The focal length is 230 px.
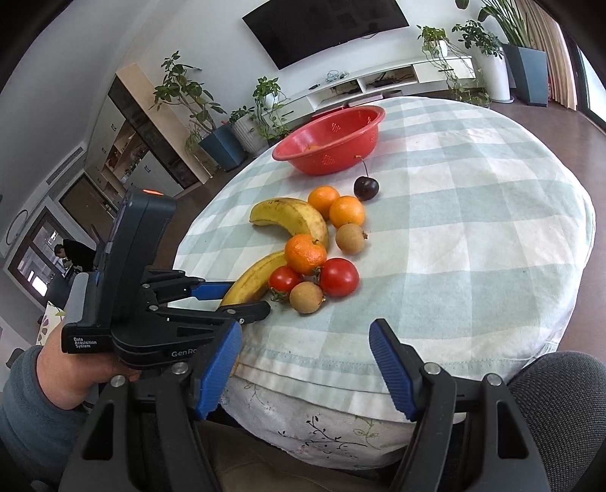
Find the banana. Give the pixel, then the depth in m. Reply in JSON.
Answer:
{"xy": [254, 280], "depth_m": 0.215}

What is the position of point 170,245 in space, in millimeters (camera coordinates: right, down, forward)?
(-1395, -184, 2142)

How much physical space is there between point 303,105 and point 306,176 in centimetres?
190.9

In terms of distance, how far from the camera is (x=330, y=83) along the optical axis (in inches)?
62.16

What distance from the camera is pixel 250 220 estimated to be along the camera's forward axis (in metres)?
0.320

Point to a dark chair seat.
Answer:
(561, 394)

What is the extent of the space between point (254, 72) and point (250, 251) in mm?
2464

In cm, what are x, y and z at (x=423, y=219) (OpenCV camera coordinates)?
(11.1, -4.0, 19.4)

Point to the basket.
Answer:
[330, 136]

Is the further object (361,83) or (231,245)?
(361,83)

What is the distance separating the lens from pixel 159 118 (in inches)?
86.24

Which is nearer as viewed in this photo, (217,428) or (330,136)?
(217,428)

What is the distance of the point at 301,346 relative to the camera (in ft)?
0.562

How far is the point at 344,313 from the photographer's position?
17.4 cm

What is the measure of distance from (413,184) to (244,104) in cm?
259.8

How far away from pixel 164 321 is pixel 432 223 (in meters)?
0.228

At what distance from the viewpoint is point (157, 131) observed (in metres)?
2.323

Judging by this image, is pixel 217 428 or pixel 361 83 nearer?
pixel 217 428

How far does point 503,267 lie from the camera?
0.125 metres

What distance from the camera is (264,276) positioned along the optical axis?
21.8cm
